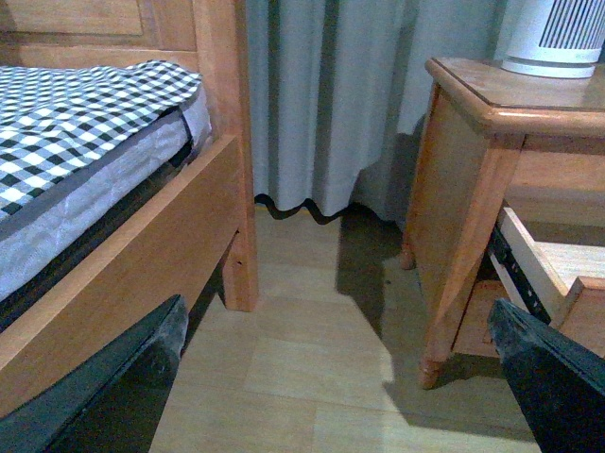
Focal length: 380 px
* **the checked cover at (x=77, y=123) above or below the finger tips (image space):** Above.
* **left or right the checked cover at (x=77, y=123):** Left.
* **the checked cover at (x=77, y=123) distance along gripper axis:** 24 centimetres.
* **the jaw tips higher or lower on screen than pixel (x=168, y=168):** Lower.
